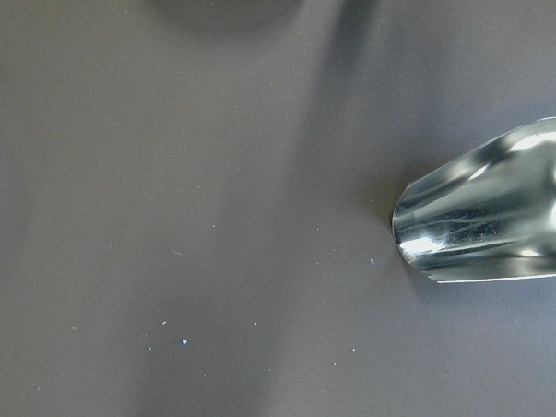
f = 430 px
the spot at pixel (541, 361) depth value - 30 centimeters
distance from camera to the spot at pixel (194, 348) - 30 centimeters
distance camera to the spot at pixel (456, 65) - 32 centimeters
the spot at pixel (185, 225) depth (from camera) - 31 centimeters
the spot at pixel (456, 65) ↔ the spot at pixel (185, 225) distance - 23 centimeters
